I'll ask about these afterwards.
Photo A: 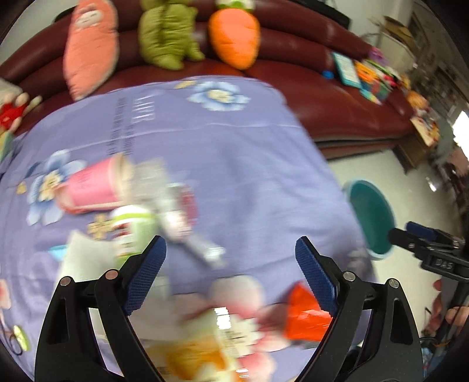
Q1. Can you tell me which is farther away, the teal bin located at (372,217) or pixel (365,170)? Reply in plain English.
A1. Comparing how far the teal bin located at (372,217) and pixel (365,170) are from the camera, the farther is pixel (365,170).

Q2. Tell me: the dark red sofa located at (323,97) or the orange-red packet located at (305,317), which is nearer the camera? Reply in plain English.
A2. Checking the dark red sofa located at (323,97) against the orange-red packet located at (305,317), the one with less depth is the orange-red packet.

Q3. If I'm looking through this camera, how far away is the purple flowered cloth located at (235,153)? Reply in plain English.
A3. The range from the camera to the purple flowered cloth located at (235,153) is 0.292 meters.

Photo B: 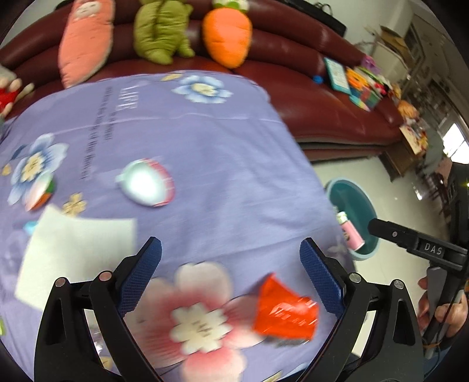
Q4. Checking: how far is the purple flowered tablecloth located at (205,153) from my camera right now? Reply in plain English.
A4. The distance between the camera and the purple flowered tablecloth located at (205,153) comes out to 0.274 meters.

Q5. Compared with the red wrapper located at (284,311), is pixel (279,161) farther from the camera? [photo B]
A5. yes

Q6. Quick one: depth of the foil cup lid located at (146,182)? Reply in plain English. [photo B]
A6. From the look of it, the foil cup lid located at (146,182) is 0.206 meters from the camera.

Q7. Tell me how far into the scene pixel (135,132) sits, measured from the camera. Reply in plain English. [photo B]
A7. Measured from the camera, pixel (135,132) is 0.266 meters away.

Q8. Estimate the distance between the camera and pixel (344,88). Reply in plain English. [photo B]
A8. The estimated depth of pixel (344,88) from the camera is 0.971 meters.

